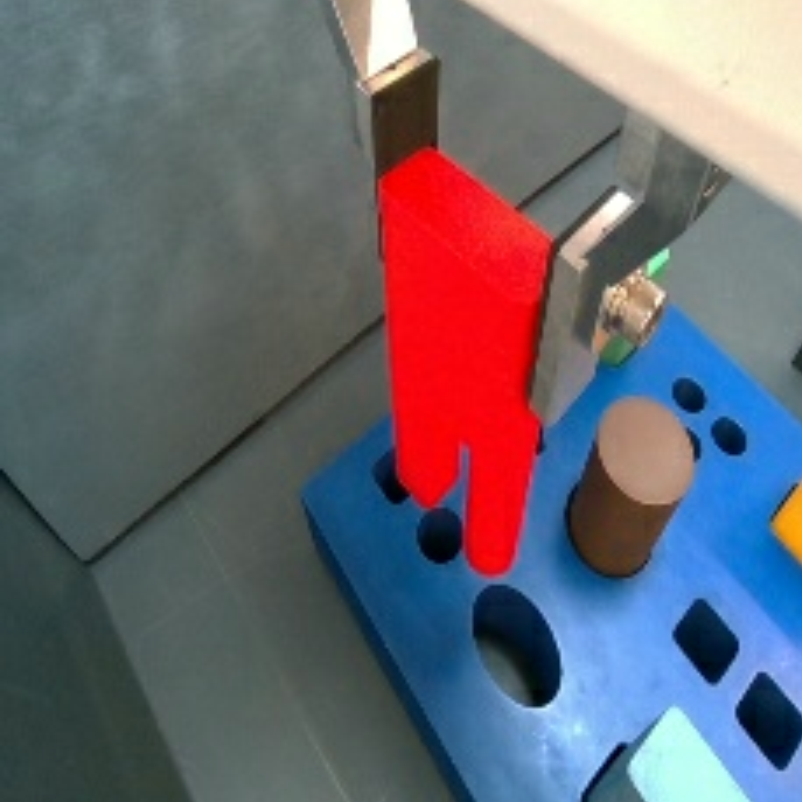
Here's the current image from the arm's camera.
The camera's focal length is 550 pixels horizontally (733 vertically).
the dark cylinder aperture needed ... 37 millimetres.
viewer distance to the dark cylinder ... 222 millimetres.
